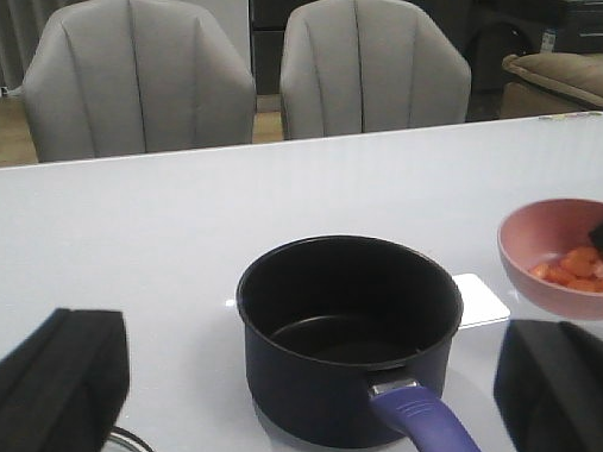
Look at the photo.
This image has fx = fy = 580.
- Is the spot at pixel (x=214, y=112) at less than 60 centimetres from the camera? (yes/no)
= no
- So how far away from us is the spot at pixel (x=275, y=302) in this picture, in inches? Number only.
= 20.1
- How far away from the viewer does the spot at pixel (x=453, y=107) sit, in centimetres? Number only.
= 141.6
